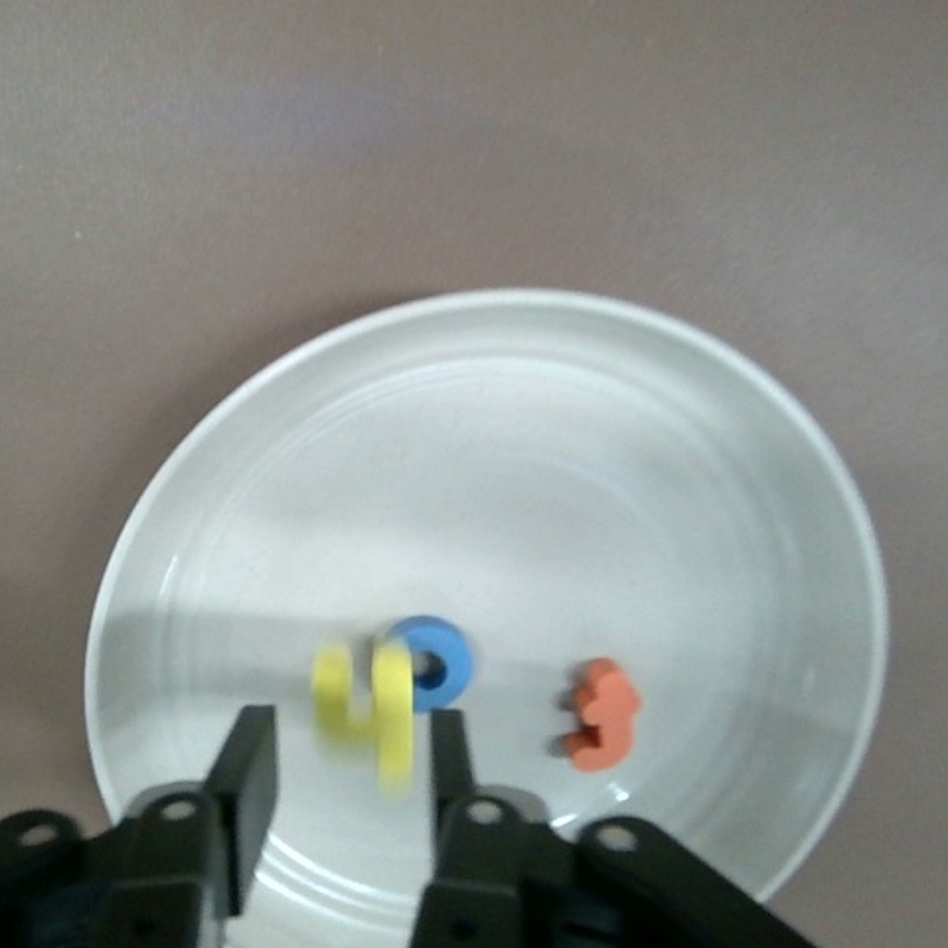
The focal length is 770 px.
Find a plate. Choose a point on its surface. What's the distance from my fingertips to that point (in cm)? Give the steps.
Where the fingertips would meet: pixel (355, 755), depth ~ 16.4 cm
Plate: pixel (565, 474), depth ~ 19.7 cm
Ahead = object depth - fingertip depth = 19.7 - 16.4 = 3.3 cm
Right of the fingertips ~ 5.2 cm
Down from the fingertips ~ -6.0 cm
Total distance = sqrt(ahead**2 + right**2 + down**2) = sqrt(3.3**2 + 5.2**2 + (-6.0)**2) = 8.6 cm
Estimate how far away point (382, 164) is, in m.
0.180
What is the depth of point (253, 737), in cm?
14.4
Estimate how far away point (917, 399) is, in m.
0.207
